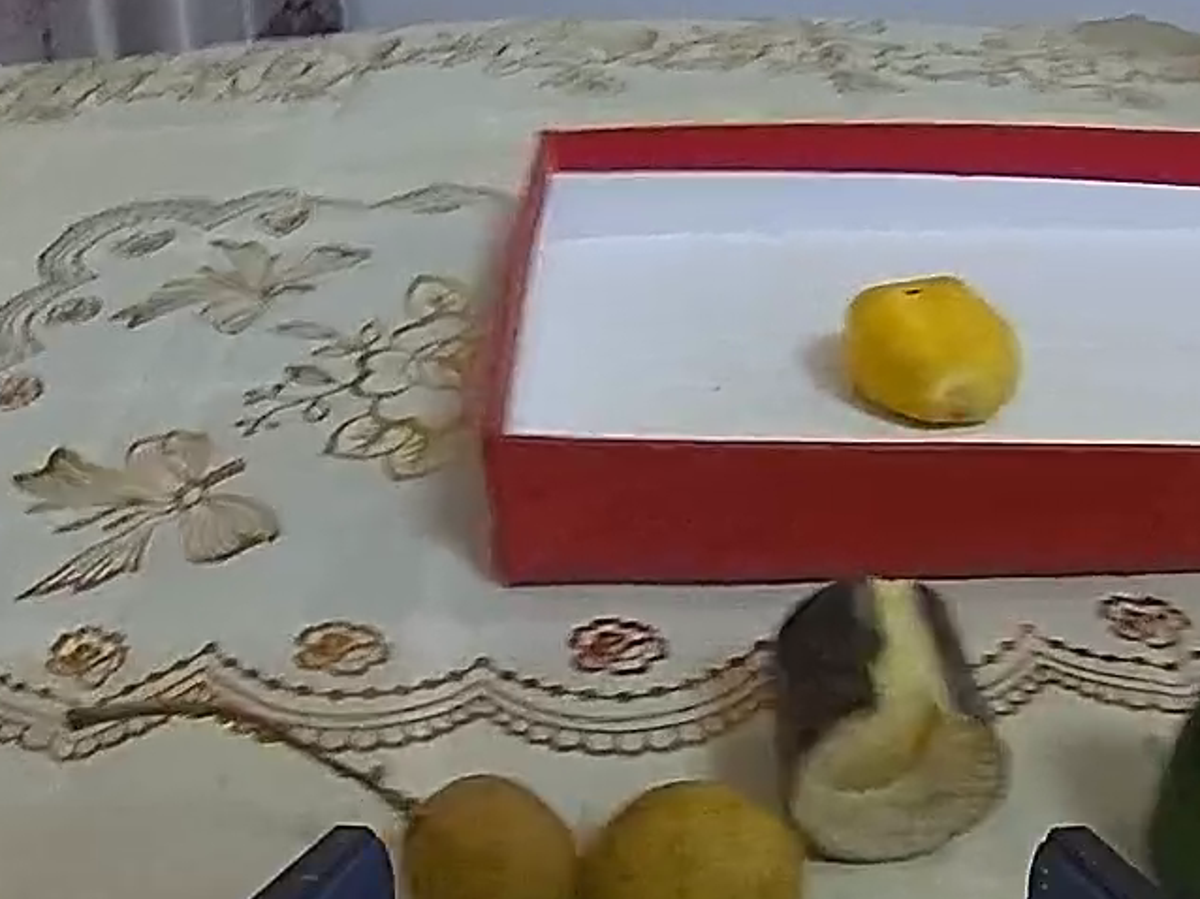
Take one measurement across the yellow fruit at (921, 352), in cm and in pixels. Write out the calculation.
Actual size ~ 4.5 cm
Endpoints: (836, 352), (1022, 352)
Size in the image = 1022 - 836 = 186 px
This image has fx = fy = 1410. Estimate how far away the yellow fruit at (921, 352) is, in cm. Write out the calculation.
Depth = focal length * actual size / size in the image = 1410 * 4.5 / 186 = 34.1 cm
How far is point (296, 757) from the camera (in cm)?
23.8
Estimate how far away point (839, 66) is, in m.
0.61
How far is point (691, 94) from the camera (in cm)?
56.6
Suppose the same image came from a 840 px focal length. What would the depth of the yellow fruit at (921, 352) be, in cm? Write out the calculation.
Depth = focal length * actual size / size in the image = 840 * 4.5 / 186 = 20.3 cm
